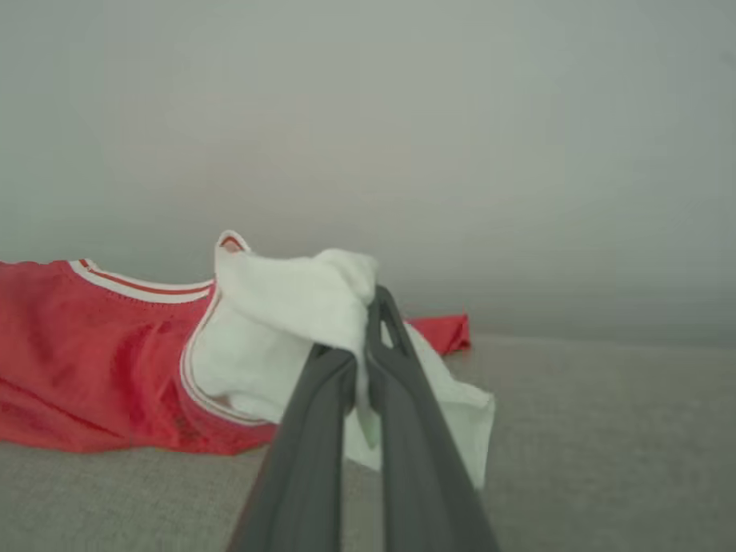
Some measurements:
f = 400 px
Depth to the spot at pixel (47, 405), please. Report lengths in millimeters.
Around 191 mm.
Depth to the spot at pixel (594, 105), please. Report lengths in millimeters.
Around 235 mm.
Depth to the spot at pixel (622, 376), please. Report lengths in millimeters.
Around 198 mm.
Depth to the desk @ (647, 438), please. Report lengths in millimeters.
Around 170 mm.
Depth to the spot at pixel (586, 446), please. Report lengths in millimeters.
Around 170 mm.
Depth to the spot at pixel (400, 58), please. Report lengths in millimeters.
Around 230 mm.
